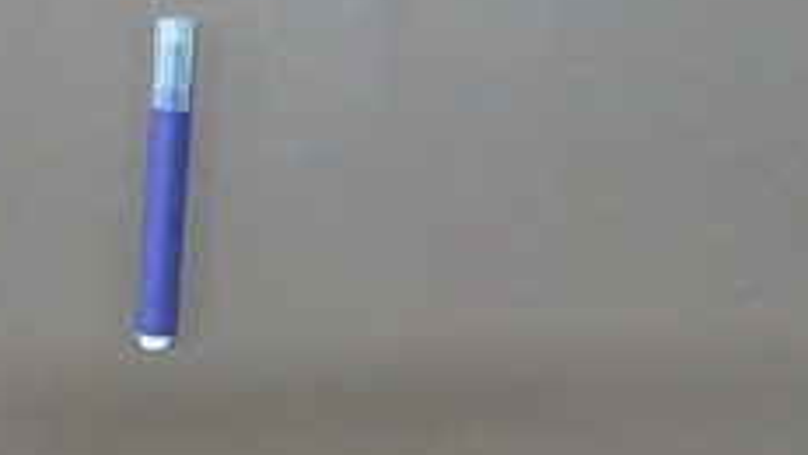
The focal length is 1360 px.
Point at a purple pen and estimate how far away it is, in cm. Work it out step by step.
Pixel: (173, 33)
Opposite edges: (155, 349), (176, 20)
Size in the image = √((176 - 155)² + (349 - 20)²) = 330 px
True size ≈ 13.1 cm
Distance = focal length × true size / size in the image = 1360 × 13.1 / 330 = 54.0 cm
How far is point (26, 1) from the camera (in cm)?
53.9
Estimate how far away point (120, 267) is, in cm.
56.3
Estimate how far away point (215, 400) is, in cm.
57.4
